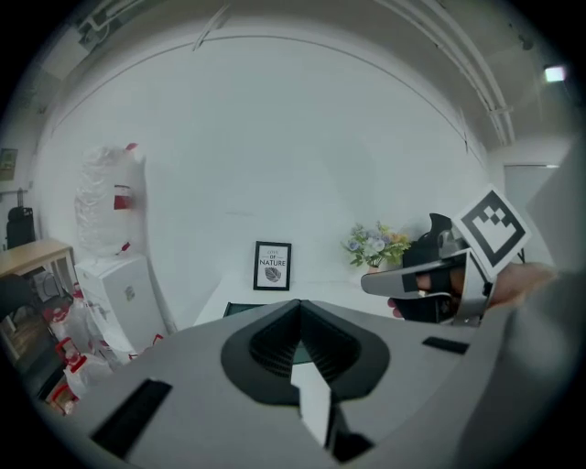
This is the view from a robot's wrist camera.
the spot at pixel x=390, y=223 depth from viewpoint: 66.6 centimetres
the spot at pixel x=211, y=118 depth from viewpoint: 45.2 centimetres
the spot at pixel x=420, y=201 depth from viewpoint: 68.0 centimetres
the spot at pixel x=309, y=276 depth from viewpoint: 64.4 centimetres
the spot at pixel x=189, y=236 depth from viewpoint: 53.0 centimetres
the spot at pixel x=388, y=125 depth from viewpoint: 56.1 centimetres
